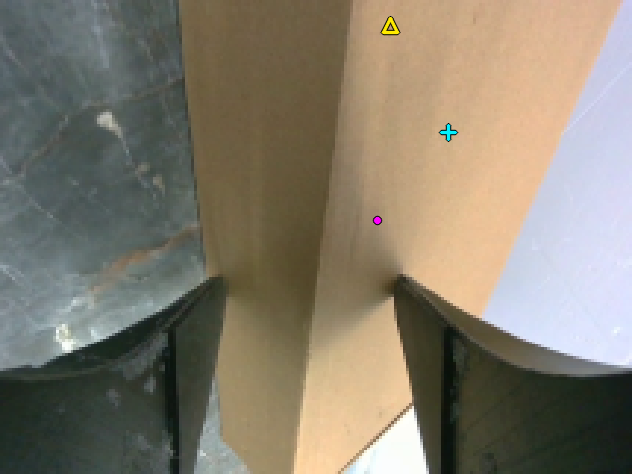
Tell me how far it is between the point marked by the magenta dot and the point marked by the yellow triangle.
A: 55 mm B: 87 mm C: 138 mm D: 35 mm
A

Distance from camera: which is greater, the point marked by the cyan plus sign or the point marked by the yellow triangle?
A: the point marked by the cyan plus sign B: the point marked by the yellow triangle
A

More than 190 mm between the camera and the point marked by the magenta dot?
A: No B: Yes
A

